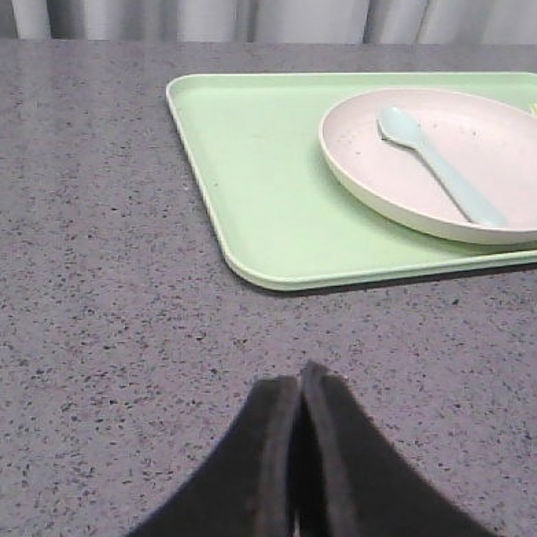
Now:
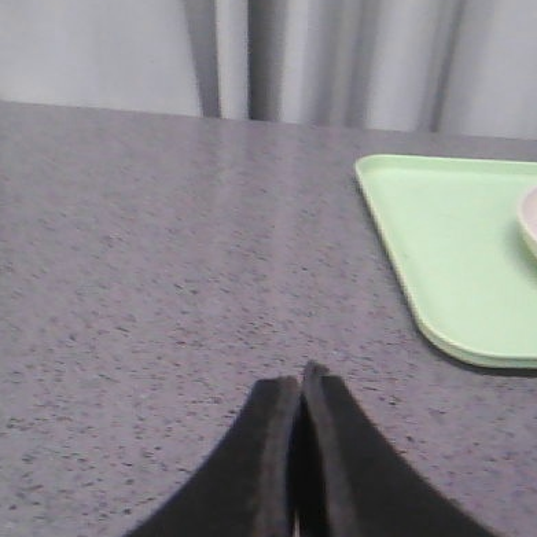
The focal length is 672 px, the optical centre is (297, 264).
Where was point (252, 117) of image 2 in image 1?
[53, 35]
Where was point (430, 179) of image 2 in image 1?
[242, 97]
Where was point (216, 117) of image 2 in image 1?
[12, 38]
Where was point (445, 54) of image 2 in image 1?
out of view
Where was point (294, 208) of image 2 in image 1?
[102, 141]
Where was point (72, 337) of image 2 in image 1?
out of view
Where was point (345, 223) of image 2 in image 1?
[155, 154]
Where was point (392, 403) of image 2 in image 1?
[199, 338]
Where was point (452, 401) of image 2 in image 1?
[253, 329]
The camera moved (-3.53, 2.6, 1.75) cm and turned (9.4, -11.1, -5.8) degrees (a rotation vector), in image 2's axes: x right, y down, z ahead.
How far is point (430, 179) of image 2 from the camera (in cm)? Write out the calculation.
Match in image 1: (242, 97)
Lens distortion: small
Corrected for the turn = (242, 97) rotated by (-9.4, 11.1, 5.8) degrees = (384, 212)
Parallax in x = 384 − 430 = -46 px
Pixels from centre = 384 − 297 = 87 px
Depth = (focal length × move right − pixels from centre × move ahead) / parallax = (672 × (-3.53) − 87 × 1.75) / (-46) = (-2372.16 − 152.25) / (-46) = -2524.41 / (-46) = 54.9 cm
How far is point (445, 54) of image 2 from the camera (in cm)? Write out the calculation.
Match in image 1: out of view, so can't triangulate
Depth ≈ 65.6 cm
